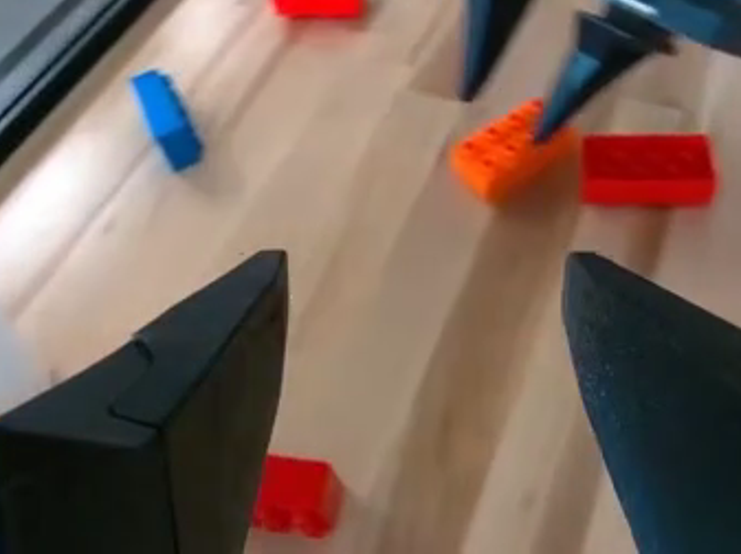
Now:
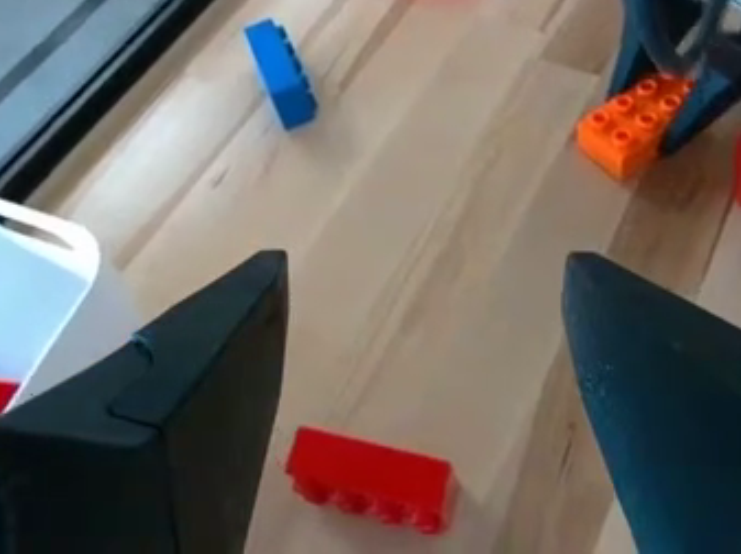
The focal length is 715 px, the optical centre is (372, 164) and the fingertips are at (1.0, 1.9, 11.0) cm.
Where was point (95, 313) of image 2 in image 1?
out of view
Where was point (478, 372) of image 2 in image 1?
[359, 382]
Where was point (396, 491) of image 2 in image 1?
[277, 496]
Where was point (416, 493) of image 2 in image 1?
[297, 496]
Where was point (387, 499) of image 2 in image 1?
[269, 505]
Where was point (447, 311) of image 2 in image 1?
[330, 328]
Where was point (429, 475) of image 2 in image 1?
[309, 478]
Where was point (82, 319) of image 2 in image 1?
out of view
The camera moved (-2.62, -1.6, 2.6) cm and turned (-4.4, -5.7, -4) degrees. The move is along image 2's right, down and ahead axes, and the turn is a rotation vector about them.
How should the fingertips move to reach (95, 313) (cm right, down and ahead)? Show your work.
In image 1: out of view, so can't triangulate
Estimated depth: about 29.8 cm
Right of the camera = (x - centre x) * depth / focal length = (95 - 372) * 29.8 / 715 = -11.5 cm
Down from the camera = (y - centre y) * depth / focal length = (313 - 164) * 29.8 / 715 = 6.2 cm
From the fingertips = (right, down, depth) - fingertips = (-11.5, 6.2, 29.8) - (1.0, 1.9, 11.0) = (-12.5, 4.3, 18.8) cm
Between the fingers? no
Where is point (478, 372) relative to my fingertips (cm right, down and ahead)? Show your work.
In image 1: (359, 382)
Lens distortion: small
With the camera's turn undone = (359, 382) rotated by (4.4, 5.7, 4) degrees = (417, 325)
Shift in x = 417 - 478 = -61 px
Pixels from centre = 417 - 372 = 45 px
Depth = (focal length * move right - pixels from centre * move ahead) / shift = (715 * (-2.62) - 45 * 2.6) / (-61) = (-1873.3 - 117) / (-61) = -1990.3 / (-61) = 32.6 cm
Right of the camera = (x - centre x) * depth / focal length = (478 - 372) * 32.6 / 715 = 4.8 cm
Down from the camera = (y - centre y) * depth / focal length = (372 - 164) * 32.6 / 715 = 9.5 cm
From the fingertips = (right, down, depth) - fingertips = (4.8, 9.5, 32.6) - (1.0, 1.9, 11.0) = (3.8, 7.6, 21.6) cm
Between the fingers? no
